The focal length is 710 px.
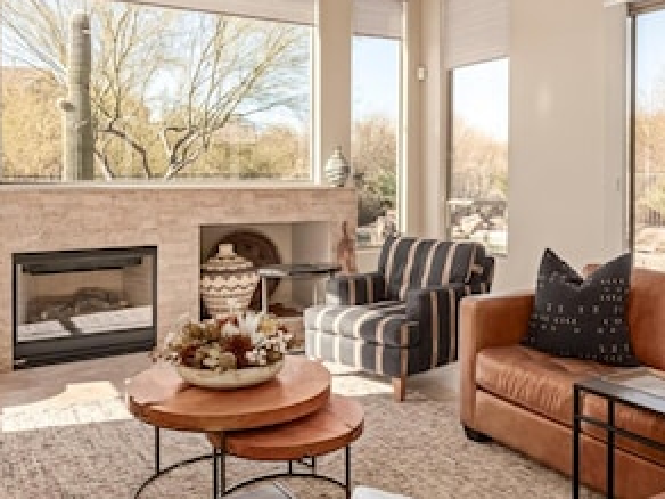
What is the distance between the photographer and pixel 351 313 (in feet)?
13.7

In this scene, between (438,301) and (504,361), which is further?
(438,301)

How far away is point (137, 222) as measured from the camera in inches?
198

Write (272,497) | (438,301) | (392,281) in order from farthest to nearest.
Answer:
(392,281), (438,301), (272,497)

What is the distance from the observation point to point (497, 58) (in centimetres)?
550

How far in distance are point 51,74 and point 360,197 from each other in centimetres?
263

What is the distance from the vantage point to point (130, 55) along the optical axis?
5163mm

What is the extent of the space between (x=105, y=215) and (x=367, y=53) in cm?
264

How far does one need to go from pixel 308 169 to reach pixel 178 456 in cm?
310

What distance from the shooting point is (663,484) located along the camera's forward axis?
7.92ft

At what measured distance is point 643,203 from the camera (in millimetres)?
4580

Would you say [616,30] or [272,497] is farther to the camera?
[616,30]

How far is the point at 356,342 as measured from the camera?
408 cm

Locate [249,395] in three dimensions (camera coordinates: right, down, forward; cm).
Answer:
(-29, 51, 260)

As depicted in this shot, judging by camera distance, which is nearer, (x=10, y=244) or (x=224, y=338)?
(x=224, y=338)

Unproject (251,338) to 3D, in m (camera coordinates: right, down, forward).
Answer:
(-0.29, 0.32, 2.70)

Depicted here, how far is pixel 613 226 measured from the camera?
15.2 ft

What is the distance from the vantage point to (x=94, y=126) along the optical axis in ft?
16.7

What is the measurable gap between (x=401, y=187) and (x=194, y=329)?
3.92 meters

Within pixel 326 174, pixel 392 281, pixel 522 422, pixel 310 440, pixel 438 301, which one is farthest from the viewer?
pixel 326 174

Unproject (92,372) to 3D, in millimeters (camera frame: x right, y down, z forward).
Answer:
(-1507, 761, 4714)

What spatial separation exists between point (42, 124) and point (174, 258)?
1274mm

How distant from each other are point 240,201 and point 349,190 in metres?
0.93
